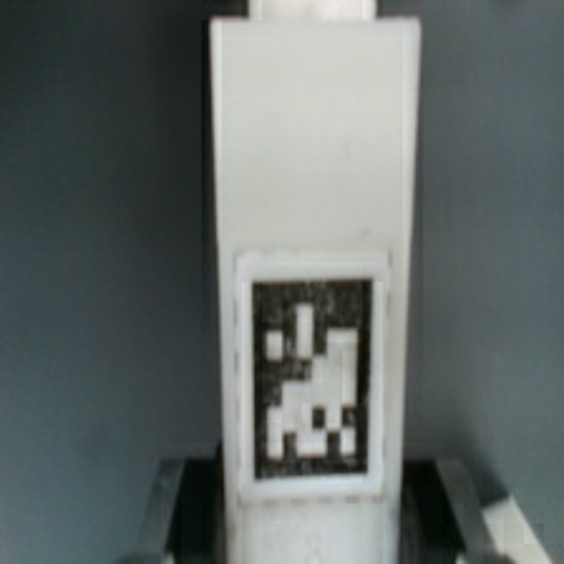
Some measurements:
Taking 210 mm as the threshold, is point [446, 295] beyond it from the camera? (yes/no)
No.
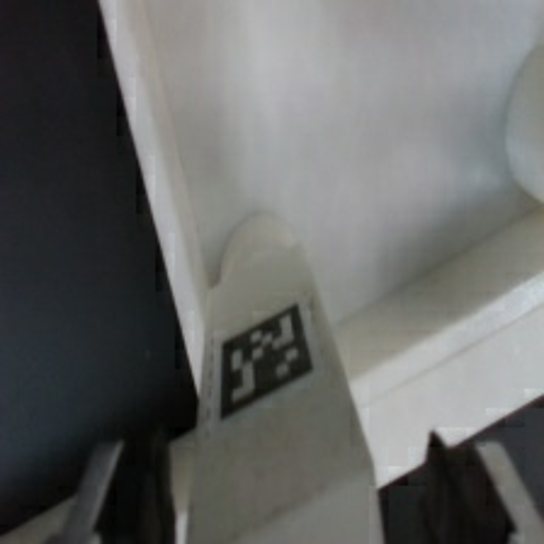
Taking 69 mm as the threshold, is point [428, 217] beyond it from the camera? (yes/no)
Yes.
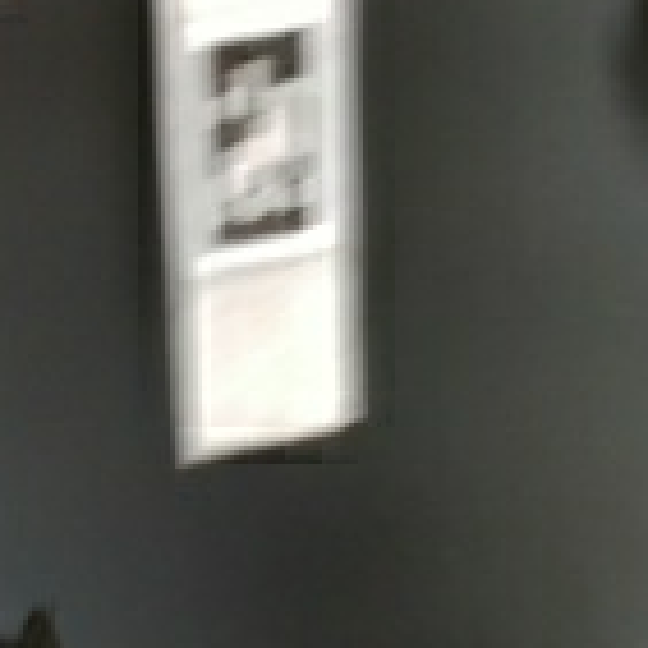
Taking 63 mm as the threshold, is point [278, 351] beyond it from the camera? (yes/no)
Yes.
